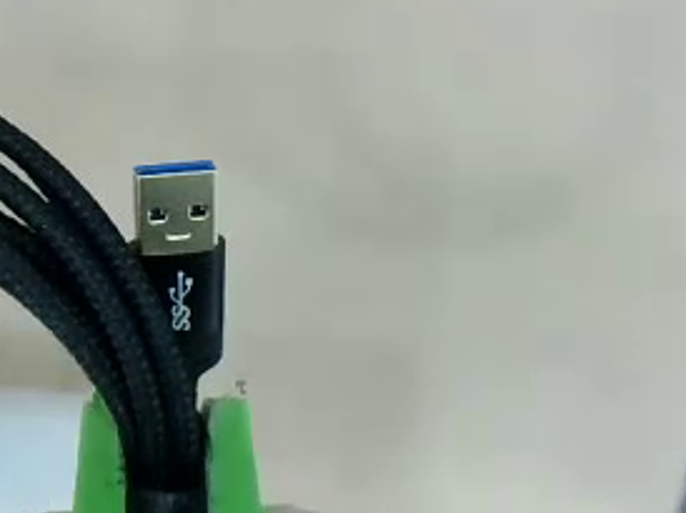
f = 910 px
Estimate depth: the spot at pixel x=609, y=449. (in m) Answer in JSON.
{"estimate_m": 0.417}
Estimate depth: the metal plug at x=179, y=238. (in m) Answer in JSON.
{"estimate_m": 0.139}
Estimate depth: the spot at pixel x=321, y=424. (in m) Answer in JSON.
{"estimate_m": 0.394}
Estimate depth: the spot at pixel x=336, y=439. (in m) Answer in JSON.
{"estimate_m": 0.399}
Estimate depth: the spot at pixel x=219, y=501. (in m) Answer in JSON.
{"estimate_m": 0.122}
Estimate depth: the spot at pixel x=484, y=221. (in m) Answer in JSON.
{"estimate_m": 0.353}
